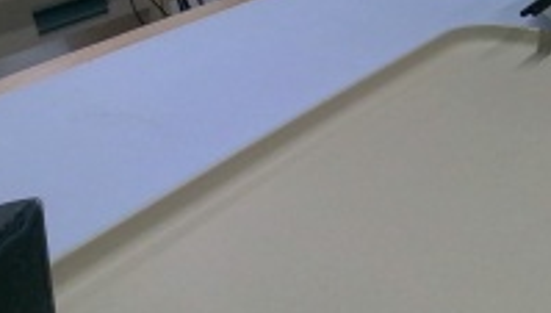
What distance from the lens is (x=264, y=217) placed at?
0.260 metres

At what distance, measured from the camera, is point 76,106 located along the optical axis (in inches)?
15.36

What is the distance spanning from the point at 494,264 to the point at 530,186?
2.25 inches

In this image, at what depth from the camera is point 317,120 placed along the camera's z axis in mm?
327

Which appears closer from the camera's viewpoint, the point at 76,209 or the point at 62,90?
the point at 76,209

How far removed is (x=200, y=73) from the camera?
1.388 feet

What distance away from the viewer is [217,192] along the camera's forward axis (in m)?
0.278

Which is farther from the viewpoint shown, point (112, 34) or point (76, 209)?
point (112, 34)

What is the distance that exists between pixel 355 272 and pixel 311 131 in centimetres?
11.4

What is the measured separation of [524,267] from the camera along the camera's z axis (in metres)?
0.218

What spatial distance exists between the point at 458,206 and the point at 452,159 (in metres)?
0.039

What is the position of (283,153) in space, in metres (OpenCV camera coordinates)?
(0.004, -0.001, 0.306)

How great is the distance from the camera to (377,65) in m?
0.405

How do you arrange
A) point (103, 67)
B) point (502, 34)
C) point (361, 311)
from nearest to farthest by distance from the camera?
1. point (361, 311)
2. point (502, 34)
3. point (103, 67)

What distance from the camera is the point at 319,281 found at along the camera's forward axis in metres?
0.221

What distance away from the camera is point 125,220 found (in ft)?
0.824

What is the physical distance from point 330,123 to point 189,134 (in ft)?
0.261

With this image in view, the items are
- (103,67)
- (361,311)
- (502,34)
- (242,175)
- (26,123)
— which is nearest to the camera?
(361,311)

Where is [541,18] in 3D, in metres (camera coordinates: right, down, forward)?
(0.195, -0.102, 0.450)

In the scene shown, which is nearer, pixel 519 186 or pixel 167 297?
pixel 167 297

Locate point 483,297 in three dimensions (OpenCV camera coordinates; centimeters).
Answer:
(7.2, 4.9, 20.7)

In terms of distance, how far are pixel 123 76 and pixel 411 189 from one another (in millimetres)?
248

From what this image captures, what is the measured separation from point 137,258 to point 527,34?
0.297m
